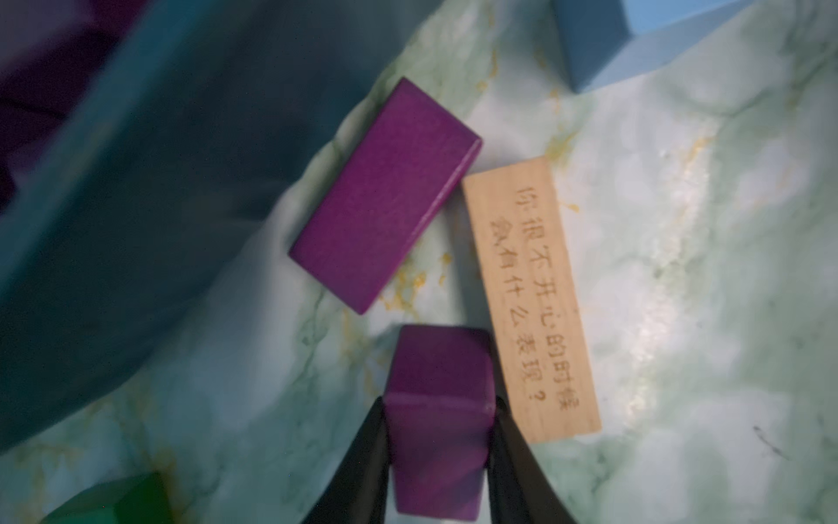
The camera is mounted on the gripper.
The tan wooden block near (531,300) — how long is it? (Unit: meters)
Approx. 0.074 m
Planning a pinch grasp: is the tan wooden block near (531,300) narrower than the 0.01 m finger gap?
Nope
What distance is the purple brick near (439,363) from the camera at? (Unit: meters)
Approx. 0.086 m
